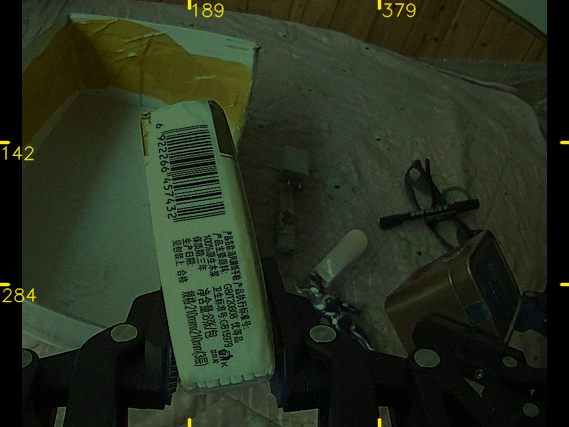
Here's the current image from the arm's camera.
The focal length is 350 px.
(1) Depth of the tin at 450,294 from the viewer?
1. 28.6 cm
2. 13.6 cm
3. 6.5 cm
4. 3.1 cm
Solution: 2.
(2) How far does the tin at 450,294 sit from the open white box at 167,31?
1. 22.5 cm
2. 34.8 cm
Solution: 2.
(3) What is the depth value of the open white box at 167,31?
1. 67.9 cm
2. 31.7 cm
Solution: 2.
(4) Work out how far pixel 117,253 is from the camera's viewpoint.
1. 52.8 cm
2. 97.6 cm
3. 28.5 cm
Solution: 3.
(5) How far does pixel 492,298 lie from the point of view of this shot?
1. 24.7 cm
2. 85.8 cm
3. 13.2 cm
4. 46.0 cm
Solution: 3.
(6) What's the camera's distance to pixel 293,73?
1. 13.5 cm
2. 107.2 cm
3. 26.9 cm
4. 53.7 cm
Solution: 4.
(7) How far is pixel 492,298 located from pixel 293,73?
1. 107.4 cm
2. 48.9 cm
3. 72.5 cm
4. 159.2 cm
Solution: 2.
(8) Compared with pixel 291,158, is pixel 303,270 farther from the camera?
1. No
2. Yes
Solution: 1.
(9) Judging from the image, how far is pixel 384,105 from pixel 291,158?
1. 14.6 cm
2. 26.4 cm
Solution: 2.
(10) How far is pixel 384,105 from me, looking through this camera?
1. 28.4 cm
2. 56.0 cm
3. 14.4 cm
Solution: 2.
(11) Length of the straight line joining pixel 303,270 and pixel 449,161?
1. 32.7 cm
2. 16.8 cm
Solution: 1.
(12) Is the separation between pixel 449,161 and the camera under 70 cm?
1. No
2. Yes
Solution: 2.
